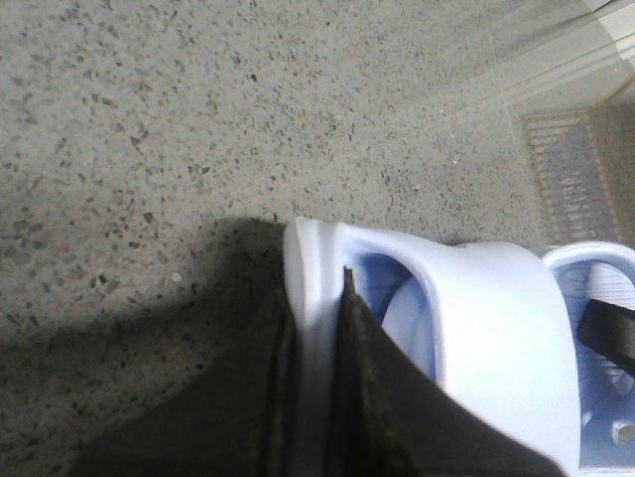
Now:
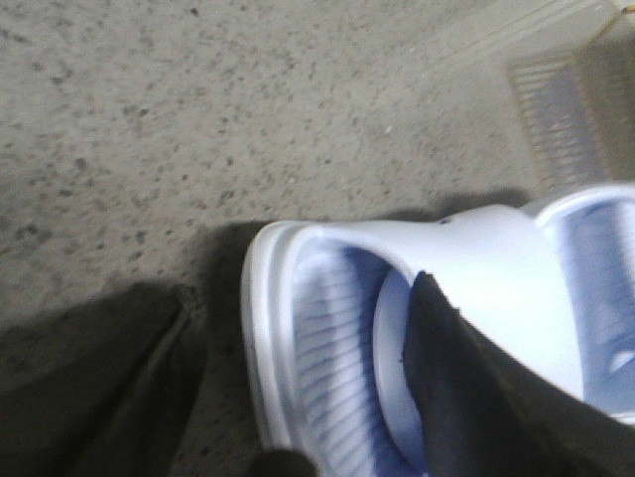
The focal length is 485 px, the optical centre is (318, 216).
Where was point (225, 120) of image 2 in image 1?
[274, 178]
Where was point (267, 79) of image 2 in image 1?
[312, 139]
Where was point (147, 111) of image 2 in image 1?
[208, 170]
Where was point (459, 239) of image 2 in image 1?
moved
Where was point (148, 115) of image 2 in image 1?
[208, 173]
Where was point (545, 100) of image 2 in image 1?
[561, 160]
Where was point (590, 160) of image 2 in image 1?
[602, 220]
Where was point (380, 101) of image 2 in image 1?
[410, 161]
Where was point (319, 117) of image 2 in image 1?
[356, 176]
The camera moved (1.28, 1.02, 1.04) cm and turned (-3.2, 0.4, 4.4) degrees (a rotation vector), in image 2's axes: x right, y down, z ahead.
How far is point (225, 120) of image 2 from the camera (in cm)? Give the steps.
Same point in image 1: (274, 178)
Lens distortion: small
With the camera's turn undone = (274, 178) rotated by (3.2, -0.4, -4.4) degrees = (266, 154)
Disparity in x = 266 - 225 = 41 px
Pixels from centre = 266 - 318 = -52 px
Depth = (focal length * move right - pixels from centre * move ahead) / disparity = (485 * 1.28 - (-52) * 1.04) / 41 = (620.8 - (-54.08)) / 41 = 674.88 / 41 = 16.5 cm
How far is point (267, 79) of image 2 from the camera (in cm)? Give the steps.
Same point in image 1: (312, 139)
Lens distortion: small
With the camera's turn undone = (312, 139) rotated by (3.2, -0.4, -4.4) degrees = (302, 112)
Disparity in x = 302 - 267 = 35 px
Pixels from centre = 302 - 318 = -16 px
Depth = (focal length * move right - pixels from centre * move ahead) / disparity = (485 * 1.28 - (-16) * 1.04) / 35 = (620.8 - (-16.64)) / 35 = 637.44 / 35 = 18.2 cm
